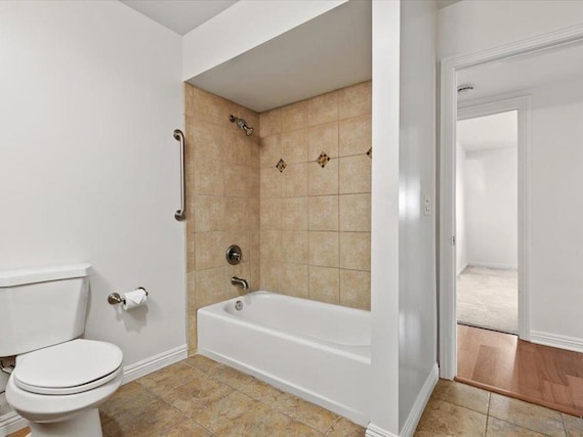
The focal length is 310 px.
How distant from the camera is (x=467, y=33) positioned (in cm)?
186

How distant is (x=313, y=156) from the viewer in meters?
2.55

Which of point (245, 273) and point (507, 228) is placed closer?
point (245, 273)

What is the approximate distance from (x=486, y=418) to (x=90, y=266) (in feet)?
7.29

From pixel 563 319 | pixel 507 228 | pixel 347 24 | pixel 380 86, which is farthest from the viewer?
pixel 507 228

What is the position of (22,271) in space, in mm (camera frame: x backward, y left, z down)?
(-1496, 1285, 254)

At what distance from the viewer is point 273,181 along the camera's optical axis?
9.25 ft

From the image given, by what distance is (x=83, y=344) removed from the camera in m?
1.50

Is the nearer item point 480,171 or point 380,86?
point 380,86

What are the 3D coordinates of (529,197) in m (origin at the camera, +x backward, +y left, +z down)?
(-2.54, -1.97, -0.18)

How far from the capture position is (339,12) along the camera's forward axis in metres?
1.52

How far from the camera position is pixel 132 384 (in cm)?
194

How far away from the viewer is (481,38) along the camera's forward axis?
1.82 metres

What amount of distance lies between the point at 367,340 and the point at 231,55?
2079mm

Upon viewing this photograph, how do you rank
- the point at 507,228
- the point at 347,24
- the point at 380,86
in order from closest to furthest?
the point at 380,86, the point at 347,24, the point at 507,228

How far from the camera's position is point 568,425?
4.93ft

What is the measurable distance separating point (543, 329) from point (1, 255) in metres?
3.61

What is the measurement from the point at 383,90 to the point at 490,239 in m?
5.96

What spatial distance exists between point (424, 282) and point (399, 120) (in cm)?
94

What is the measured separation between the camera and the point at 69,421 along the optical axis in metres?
1.25

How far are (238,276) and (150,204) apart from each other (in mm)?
976

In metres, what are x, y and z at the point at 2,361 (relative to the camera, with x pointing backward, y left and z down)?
(-1.49, 1.37, 0.68)

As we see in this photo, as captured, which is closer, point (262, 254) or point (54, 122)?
point (54, 122)
